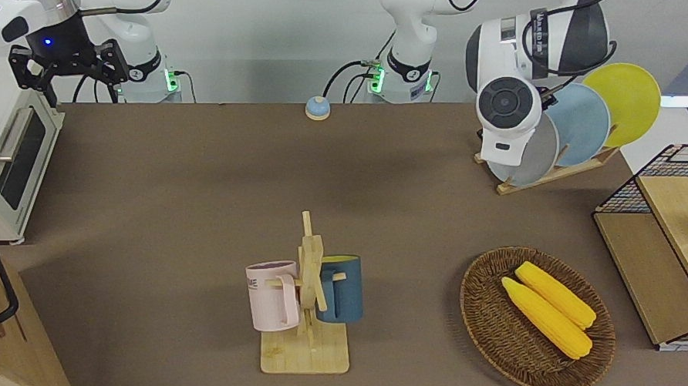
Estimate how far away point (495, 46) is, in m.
0.69
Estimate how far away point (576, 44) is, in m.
0.64
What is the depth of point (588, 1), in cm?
64.7
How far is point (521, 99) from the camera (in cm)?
65.1
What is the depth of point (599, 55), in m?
0.65
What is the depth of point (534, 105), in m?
0.66
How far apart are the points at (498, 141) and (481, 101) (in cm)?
15.3
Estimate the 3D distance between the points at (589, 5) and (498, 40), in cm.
11.8
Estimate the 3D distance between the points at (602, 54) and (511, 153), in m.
0.20
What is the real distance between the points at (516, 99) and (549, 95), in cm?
25.1
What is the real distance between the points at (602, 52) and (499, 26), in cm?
13.8
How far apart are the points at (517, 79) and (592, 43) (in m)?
0.10
